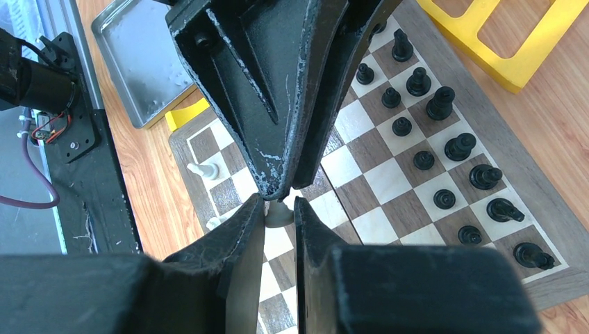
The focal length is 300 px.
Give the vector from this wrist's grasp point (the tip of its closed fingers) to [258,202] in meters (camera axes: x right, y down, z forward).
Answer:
(-0.009, -0.002, -0.018)

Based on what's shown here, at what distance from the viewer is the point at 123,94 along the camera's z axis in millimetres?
398

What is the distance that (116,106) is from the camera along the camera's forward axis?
41.1 cm

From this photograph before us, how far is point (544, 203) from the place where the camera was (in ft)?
0.705

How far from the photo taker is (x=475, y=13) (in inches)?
9.94

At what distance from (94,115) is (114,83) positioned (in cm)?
5.8

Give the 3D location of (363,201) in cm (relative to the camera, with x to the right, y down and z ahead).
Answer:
(6.2, 3.1, 25.8)

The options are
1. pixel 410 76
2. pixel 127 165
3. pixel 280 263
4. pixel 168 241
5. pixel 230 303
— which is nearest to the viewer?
pixel 230 303

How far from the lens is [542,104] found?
0.242m

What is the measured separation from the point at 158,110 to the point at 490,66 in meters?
0.359

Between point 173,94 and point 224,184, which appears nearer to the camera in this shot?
point 224,184

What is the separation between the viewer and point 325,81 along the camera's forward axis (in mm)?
131

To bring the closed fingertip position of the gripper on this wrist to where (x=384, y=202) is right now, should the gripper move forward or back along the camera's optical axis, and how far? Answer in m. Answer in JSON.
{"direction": "forward", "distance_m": 0.103}

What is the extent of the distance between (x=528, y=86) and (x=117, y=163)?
46.6cm

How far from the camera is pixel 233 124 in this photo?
132 mm

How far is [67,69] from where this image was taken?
17.20 inches

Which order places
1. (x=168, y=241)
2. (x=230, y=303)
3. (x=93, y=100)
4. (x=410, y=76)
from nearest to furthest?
1. (x=230, y=303)
2. (x=410, y=76)
3. (x=168, y=241)
4. (x=93, y=100)

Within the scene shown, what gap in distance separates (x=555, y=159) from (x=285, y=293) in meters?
0.251

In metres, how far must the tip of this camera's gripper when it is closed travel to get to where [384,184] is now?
0.135

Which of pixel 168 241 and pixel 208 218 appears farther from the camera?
pixel 168 241

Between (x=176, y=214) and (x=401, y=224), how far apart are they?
0.834 ft

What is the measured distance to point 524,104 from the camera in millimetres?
246

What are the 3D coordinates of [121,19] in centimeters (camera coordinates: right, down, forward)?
(-24.6, -21.1, 42.7)

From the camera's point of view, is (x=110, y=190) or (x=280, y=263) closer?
(x=280, y=263)

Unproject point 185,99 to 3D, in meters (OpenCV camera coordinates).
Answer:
(-0.132, -0.081, 0.368)

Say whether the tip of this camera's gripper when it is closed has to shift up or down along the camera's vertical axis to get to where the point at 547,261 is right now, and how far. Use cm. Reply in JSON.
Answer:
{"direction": "down", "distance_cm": 4.4}
